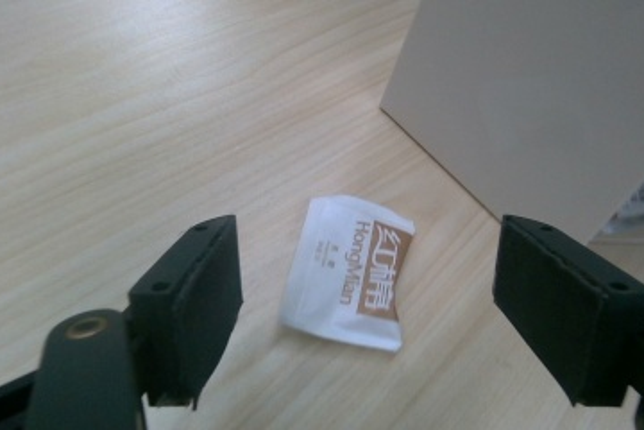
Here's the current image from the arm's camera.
A gripper closing on the sachet needs an opening of about 4.4 cm.
At full length, the sachet measures close to 6.4 cm.
